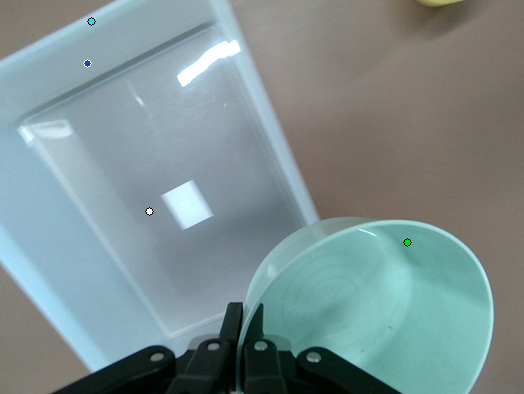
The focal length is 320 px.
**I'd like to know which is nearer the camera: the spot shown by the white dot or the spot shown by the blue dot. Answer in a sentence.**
The spot shown by the blue dot is nearer the lens.

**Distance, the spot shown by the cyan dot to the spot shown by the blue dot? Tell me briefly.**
Roughly 6.9 cm in a straight line.

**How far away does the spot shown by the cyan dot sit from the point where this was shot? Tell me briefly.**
Somewhere near 20.3 cm.

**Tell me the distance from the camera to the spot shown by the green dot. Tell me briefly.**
Looks like 16.4 cm.

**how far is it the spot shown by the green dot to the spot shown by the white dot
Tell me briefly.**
Somewhere around 26.9 cm.

